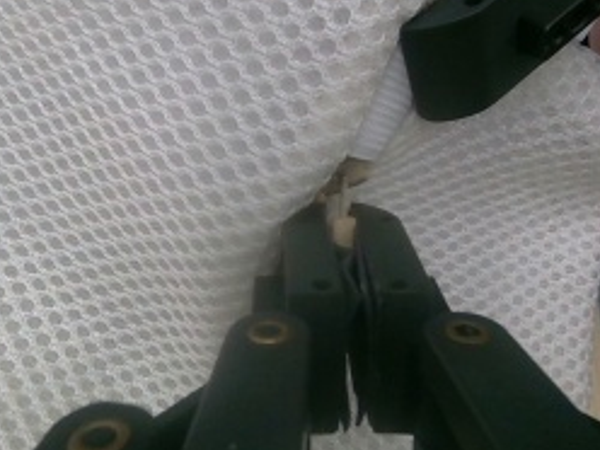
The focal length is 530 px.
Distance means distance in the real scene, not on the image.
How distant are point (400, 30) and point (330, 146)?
1.07 inches

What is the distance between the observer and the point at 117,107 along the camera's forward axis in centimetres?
12.1

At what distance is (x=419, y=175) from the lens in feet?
0.393

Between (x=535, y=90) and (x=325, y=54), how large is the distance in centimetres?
5.5

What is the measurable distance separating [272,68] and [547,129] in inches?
2.75

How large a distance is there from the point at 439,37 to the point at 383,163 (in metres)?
0.029

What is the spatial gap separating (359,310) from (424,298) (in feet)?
0.038

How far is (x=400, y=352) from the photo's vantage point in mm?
76

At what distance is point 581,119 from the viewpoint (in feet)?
0.420

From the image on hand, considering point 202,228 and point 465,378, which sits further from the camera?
point 202,228

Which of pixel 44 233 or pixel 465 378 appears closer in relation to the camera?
pixel 465 378

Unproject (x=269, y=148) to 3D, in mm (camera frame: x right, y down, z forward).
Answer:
(-7, -16, 113)

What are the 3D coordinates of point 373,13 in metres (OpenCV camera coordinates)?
(0.014, -0.041, 0.102)

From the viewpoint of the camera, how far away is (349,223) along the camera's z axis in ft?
0.330

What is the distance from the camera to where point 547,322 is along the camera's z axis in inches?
4.88

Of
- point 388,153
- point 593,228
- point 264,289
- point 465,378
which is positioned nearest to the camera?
point 465,378

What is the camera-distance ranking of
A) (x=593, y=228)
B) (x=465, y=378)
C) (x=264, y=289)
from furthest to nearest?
(x=593, y=228)
(x=264, y=289)
(x=465, y=378)

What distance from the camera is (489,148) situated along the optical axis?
0.431 feet

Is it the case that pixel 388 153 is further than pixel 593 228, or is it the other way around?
pixel 593 228

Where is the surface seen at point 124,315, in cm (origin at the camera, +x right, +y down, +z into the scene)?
(-3.7, 1.9, 10.9)

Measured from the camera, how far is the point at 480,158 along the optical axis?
0.128m

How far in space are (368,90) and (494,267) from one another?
0.170 ft

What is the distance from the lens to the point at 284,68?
4.24 inches
